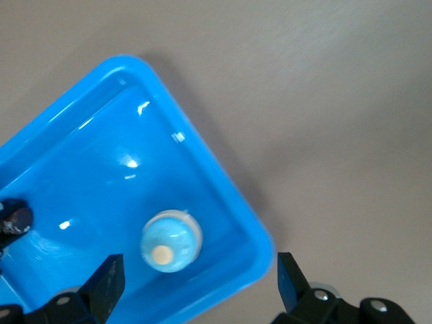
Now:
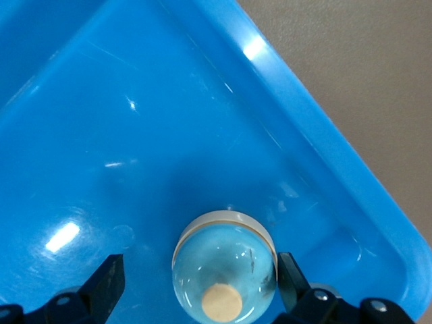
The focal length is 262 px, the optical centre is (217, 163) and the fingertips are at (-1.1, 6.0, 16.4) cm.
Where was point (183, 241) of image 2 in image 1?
[149, 225]
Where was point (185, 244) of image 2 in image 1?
[149, 226]
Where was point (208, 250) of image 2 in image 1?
[159, 229]
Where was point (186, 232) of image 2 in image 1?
[151, 220]
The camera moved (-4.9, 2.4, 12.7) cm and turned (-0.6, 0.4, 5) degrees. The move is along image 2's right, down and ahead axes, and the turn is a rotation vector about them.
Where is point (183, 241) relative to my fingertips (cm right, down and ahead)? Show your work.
Same point in image 1: (149, 225)
Lens distortion: small
Corrected for the turn = (149, 225) rotated by (0.6, -0.4, -5) degrees = (153, 228)
Disparity in x = 153 - 183 = -30 px
Pixels from centre = 153 - 217 = -64 px
Depth = (focal length * move right - pixels from centre * move ahead) / disparity = (262 * (-4.9) - (-64) * 12.7) / (-30) = (-1283.8 - (-812.8)) / (-30) = -471 / (-30) = 15.7 cm
Right of the camera = (x - centre x) * depth / focal length = (183 - 217) * 15.7 / 262 = -2.0 cm
Down from the camera = (y - centre y) * depth / focal length = (241 - 163) * 15.7 / 262 = 4.7 cm
Offset = (right, down, depth) - fingertips = (-2.0, 4.7, 15.7) - (-1.1, 6.0, 16.4) = (-0.9, -1.3, -0.7) cm
Between the fingers? maybe
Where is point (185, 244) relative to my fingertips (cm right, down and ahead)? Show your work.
Same point in image 1: (149, 226)
Lens distortion: small
Corrected for the turn = (149, 226) rotated by (0.6, -0.4, -5) degrees = (153, 229)
Disparity in x = 153 - 185 = -32 px
Pixels from centre = 153 - 217 = -64 px
Depth = (focal length * move right - pixels from centre * move ahead) / disparity = (262 * (-4.9) - (-64) * 12.7) / (-32) = (-1283.8 - (-812.8)) / (-32) = -471 / (-32) = 14.7 cm
Right of the camera = (x - centre x) * depth / focal length = (185 - 217) * 14.7 / 262 = -1.8 cm
Down from the camera = (y - centre y) * depth / focal length = (244 - 163) * 14.7 / 262 = 4.5 cm
Offset = (right, down, depth) - fingertips = (-1.8, 4.5, 14.7) - (-1.1, 6.0, 16.4) = (-0.7, -1.5, -1.7) cm
Between the fingers? maybe
